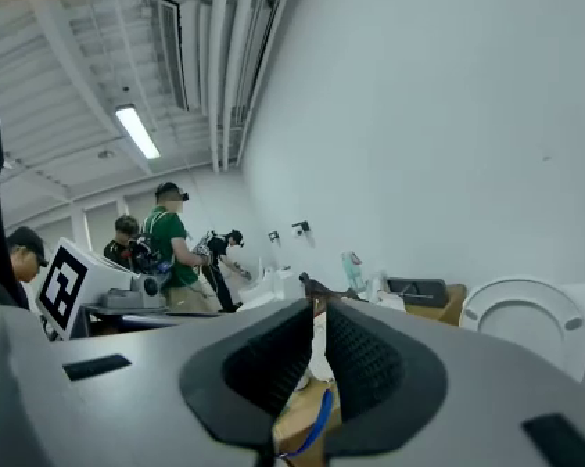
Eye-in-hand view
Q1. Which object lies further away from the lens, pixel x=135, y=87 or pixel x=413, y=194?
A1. pixel x=135, y=87

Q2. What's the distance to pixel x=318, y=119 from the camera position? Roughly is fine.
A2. 122 cm

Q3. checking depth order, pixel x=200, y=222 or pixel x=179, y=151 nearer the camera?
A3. pixel x=179, y=151

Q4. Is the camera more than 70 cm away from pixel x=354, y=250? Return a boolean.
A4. true

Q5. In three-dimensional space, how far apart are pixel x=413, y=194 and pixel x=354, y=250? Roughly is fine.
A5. 65 cm

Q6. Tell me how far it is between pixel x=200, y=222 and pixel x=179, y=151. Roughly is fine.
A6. 133 cm

